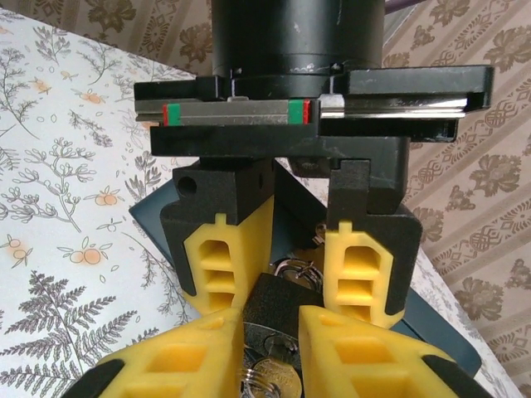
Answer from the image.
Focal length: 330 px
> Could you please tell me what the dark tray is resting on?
A plant-patterned tablecloth
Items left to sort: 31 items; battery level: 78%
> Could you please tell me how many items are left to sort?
There are 31 items left to sort.
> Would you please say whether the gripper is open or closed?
The gripper is open, with a gap between its fingers.
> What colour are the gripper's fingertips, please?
Yellow
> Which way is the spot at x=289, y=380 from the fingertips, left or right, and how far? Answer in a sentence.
It comes to 0.6 centimetres to the right.
